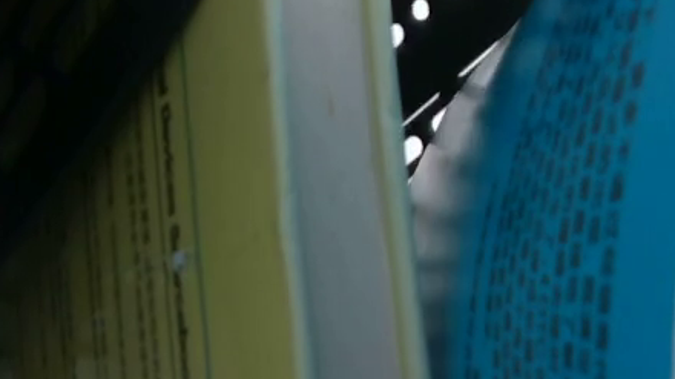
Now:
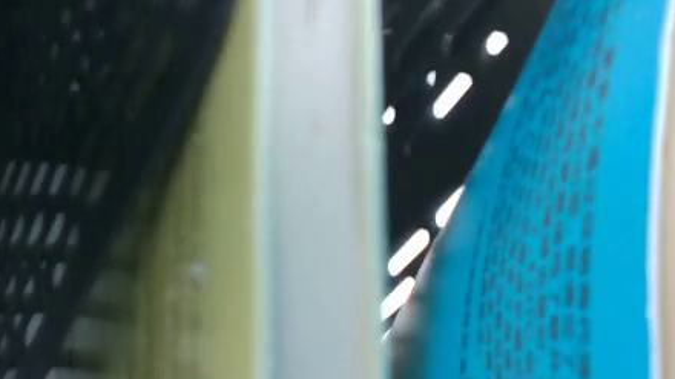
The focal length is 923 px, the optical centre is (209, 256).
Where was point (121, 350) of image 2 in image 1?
[43, 316]
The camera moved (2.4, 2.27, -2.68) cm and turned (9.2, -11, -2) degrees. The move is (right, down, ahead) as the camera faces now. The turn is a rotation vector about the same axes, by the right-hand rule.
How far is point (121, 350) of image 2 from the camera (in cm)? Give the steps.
In image 1: (43, 316)
Lens distortion: small
With the camera's turn undone = (43, 316) rotated by (-9.2, 11, 2) degrees = (216, 463)
Shift in y = 463 - 350 = 113 px
Pixels from centre = 463 - 256 = 207 px
Depth = (focal length × move down - pixels from centre × move ahead) / shift = (923 × 2.27 - 207 × (-2.68)) / 113 = (2095.21 - (-554.76)) / 113 = 2649.97 / 113 = 23.5 cm
